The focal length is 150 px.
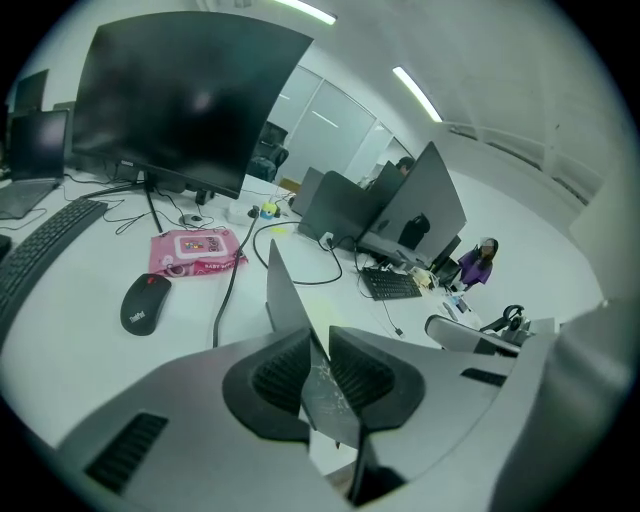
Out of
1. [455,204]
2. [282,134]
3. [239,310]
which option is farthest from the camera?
[282,134]

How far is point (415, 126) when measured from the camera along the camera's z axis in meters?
2.609

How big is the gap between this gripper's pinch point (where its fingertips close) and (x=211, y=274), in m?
0.249

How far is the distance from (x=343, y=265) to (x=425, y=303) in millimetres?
519

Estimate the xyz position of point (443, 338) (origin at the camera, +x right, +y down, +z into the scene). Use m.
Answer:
(0.124, 0.087, 0.116)

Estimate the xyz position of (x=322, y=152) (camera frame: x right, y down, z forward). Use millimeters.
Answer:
(34, -1914, 2573)

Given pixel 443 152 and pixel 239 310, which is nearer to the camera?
pixel 239 310

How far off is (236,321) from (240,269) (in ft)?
0.391

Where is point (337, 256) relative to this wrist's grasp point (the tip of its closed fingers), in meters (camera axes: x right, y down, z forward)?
(0.056, -0.040, 0.466)

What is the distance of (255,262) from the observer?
1.098 feet

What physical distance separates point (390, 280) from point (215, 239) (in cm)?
60.3

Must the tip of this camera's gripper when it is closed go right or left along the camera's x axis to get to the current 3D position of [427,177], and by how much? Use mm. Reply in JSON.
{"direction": "right", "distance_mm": 311}

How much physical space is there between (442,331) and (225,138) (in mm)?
439

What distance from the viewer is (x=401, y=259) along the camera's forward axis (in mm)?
621

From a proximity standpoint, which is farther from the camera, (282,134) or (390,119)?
(390,119)

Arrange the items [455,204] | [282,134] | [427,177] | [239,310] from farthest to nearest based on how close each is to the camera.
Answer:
1. [282,134]
2. [455,204]
3. [427,177]
4. [239,310]

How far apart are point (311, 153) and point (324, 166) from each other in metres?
0.363

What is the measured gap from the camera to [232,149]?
0.237 metres

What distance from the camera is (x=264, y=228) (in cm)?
46.2

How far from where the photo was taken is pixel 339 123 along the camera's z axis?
7.531ft

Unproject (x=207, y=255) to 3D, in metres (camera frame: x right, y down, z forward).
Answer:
(-0.206, 0.005, 0.239)

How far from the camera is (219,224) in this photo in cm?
36.9

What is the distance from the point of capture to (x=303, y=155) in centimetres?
251.8

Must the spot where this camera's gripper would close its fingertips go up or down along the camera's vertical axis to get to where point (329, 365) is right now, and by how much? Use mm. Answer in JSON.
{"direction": "down", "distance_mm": 31}

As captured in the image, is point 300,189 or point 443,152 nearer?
point 300,189

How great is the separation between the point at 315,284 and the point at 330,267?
0.123m

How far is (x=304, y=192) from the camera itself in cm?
66.3
